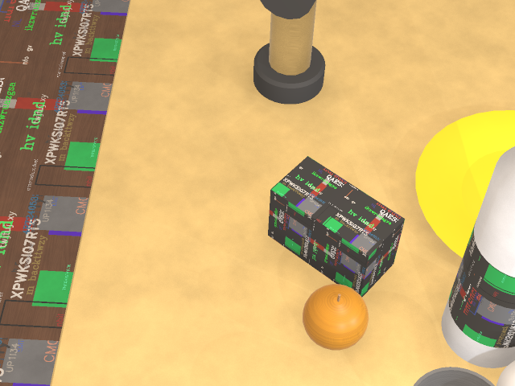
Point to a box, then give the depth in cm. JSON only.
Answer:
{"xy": [334, 226], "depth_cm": 89.1}

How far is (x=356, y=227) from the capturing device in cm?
89.0

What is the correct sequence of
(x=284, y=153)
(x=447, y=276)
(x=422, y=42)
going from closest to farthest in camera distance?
1. (x=447, y=276)
2. (x=284, y=153)
3. (x=422, y=42)

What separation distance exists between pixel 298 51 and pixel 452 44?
243mm

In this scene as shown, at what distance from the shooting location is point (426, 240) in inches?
38.70

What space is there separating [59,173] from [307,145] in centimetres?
112.2

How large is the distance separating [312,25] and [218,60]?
0.157 meters

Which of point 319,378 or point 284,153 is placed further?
point 284,153

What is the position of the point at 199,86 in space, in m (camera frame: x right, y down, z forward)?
(-0.071, -0.132, 1.123)

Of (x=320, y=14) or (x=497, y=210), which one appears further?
(x=320, y=14)

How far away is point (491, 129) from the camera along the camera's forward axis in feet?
3.525

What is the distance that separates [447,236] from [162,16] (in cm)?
49.2

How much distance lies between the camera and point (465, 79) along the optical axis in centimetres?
114.3

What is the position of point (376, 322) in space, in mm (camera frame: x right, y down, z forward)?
(120, 131, 917)

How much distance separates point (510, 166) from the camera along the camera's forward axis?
72.2cm

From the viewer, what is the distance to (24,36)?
235.2 cm

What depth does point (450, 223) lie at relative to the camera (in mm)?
983

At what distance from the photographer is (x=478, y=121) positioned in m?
1.079
